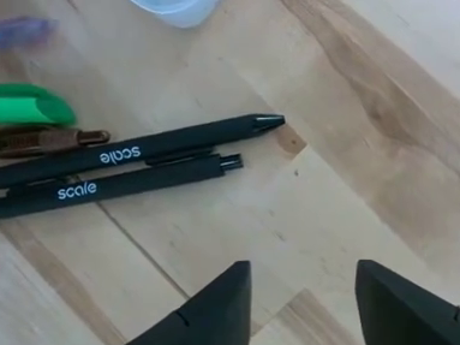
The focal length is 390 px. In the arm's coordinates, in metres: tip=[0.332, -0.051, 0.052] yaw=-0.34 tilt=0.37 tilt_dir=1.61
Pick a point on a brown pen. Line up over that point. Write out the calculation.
Brown pen: at (17, 142)
Going straight down, the gripper lands at: (321, 255)
Gap right in the picture ≈ -0.136 m
Gap up in the picture ≈ 0.051 m
Picture right, in the arm's axes = (cos(yaw), sin(yaw)) = (cos(-0.34), sin(-0.34)) = (0.943, -0.333)
Picture up, in the arm's axes = (-sin(yaw), cos(yaw)) = (0.333, 0.943)
Move = gap right × picture right + gap up × picture up = -0.136 × (0.943, -0.333) + 0.051 × (0.333, 0.943) = (-0.111, 0.093) m
New position = tip + move = (0.332, -0.051) + (-0.111, 0.093) = (0.221, 0.042) m
Length of the move = √((-0.111)² + 0.093²) = 0.145 m
Lined up already (within 0.02 m)? 0.145 ≥ 0.02, so no
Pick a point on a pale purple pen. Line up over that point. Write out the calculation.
Pale purple pen: at (9, 34)
Going straight down, the gripper lands at: (321, 255)
Gap right in the picture ≈ -0.145 m
Gap up in the picture ≈ 0.103 m
Picture right, in the arm's axes = (cos(yaw), sin(yaw)) = (cos(-0.34), sin(-0.34)) = (0.943, -0.333)
Picture up, in the arm's axes = (-sin(yaw), cos(yaw)) = (0.333, 0.943)
Move = gap right × picture right + gap up × picture up = -0.145 × (0.943, -0.333) + 0.103 × (0.333, 0.943) = (-0.102, 0.145) m
New position = tip + move = (0.332, -0.051) + (-0.102, 0.145) = (0.230, 0.094) m
Length of the move = √((-0.102)² + 0.145²) = 0.177 m
Lined up already (within 0.02 m)? 0.177 ≥ 0.02, so no
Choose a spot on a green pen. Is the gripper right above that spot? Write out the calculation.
Green pen: at (11, 103)
Going straight down, the gripper lands at: (321, 255)
Gap right in the picture ≈ -0.135 m
Gap up in the picture ≈ 0.067 m
Picture right, in the arm's axes = (cos(yaw), sin(yaw)) = (cos(-0.34), sin(-0.34)) = (0.943, -0.333)
Picture up, in the arm's axes = (-sin(yaw), cos(yaw)) = (0.333, 0.943)
Move = gap right × picture right + gap up × picture up = -0.135 × (0.943, -0.333) + 0.067 × (0.333, 0.943) = (-0.105, 0.108) m
New position = tip + move = (0.332, -0.051) + (-0.105, 0.108) = (0.227, 0.057) m
Length of the move = √((-0.105)² + 0.108²) = 0.151 m
Lined up (within 0.02 m)? 0.151 ≥ 0.02, so no
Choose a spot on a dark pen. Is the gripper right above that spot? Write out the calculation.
Dark pen: at (179, 142)
Going straight down, the gripper lands at: (321, 255)
Gap right in the picture ≈ -0.060 m
Gap up in the picture ≈ 0.049 m
Picture right, in the arm's axes = (cos(yaw), sin(yaw)) = (cos(-0.34), sin(-0.34)) = (0.943, -0.333)
Picture up, in the arm's axes = (-sin(yaw), cos(yaw)) = (0.333, 0.943)
Move = gap right × picture right + gap up × picture up = -0.060 × (0.943, -0.333) + 0.049 × (0.333, 0.943) = (-0.040, 0.066) m
New position = tip + move = (0.332, -0.051) + (-0.040, 0.066) = (0.292, 0.015) m
Length of the move = √((-0.040)² + 0.066²) = 0.077 m
Lined up (within 0.02 m)? 0.077 ≥ 0.02, so no
